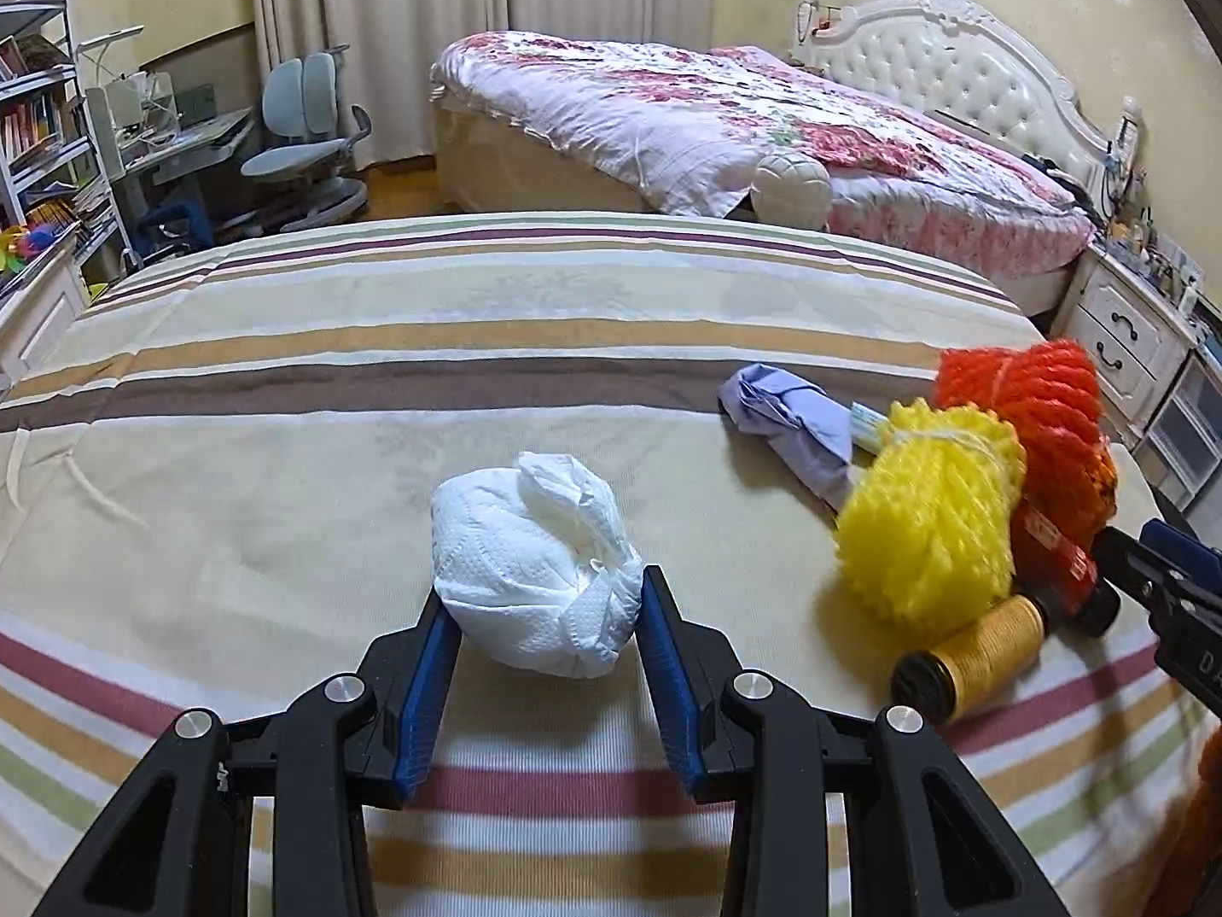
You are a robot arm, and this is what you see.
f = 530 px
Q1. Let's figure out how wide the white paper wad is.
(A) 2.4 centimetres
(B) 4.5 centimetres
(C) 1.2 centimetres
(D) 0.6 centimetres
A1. B

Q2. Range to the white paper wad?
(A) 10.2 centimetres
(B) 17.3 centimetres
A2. A

